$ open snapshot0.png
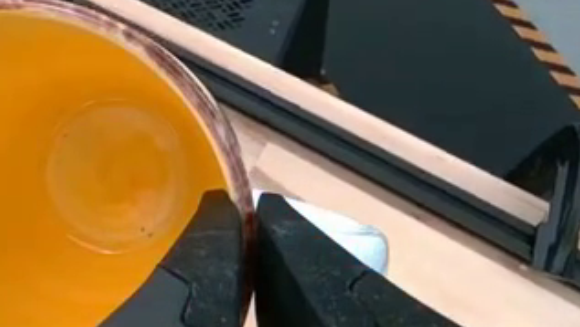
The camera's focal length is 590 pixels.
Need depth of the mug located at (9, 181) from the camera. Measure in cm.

roughly 13.8 cm

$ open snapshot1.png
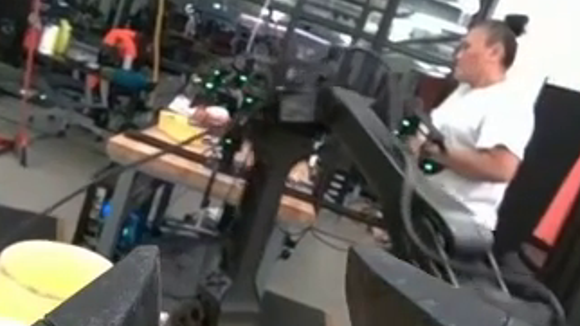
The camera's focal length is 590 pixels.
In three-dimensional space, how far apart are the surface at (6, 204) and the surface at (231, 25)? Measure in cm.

roughly 268.7 cm

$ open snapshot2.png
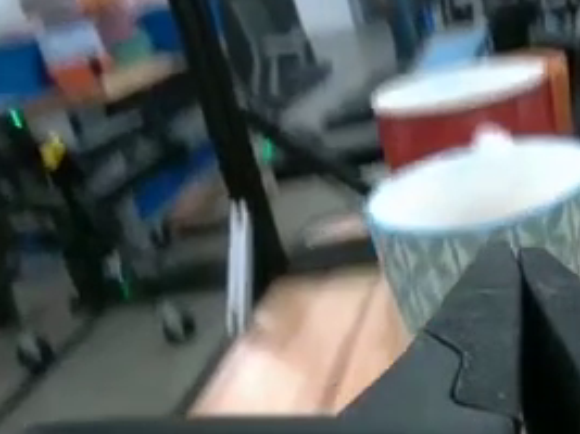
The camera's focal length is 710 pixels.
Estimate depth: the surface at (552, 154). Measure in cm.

roughly 25.3 cm

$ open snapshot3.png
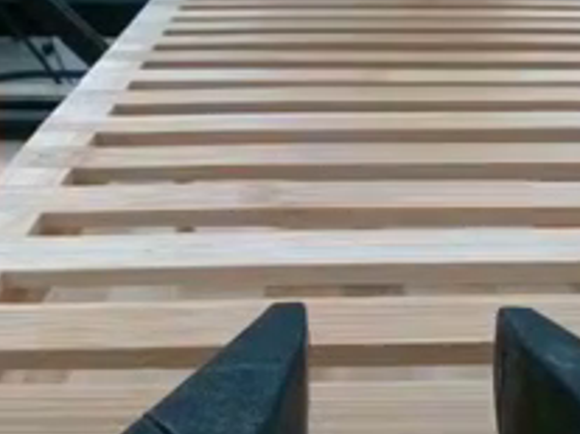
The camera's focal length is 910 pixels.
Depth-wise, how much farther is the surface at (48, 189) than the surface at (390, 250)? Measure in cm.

roughly 3.8 cm

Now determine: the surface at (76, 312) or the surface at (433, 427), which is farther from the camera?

the surface at (76, 312)

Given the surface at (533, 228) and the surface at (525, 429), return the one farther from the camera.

the surface at (533, 228)

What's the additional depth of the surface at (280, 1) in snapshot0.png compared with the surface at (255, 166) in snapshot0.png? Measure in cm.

roughly 35.3 cm

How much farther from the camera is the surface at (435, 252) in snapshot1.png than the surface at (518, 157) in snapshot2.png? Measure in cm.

23.6 cm

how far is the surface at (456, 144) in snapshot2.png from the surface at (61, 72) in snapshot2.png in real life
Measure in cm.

roughly 307.9 cm

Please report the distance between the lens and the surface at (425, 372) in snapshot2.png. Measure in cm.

roughly 6.7 cm

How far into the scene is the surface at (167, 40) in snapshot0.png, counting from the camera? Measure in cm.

roughly 44.9 cm

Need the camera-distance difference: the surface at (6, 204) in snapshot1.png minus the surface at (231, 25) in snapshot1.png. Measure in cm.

roughly -184.7 cm

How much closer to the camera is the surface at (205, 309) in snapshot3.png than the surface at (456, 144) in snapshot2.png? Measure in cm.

17.5 cm

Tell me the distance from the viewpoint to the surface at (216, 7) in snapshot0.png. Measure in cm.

roughly 78.1 cm

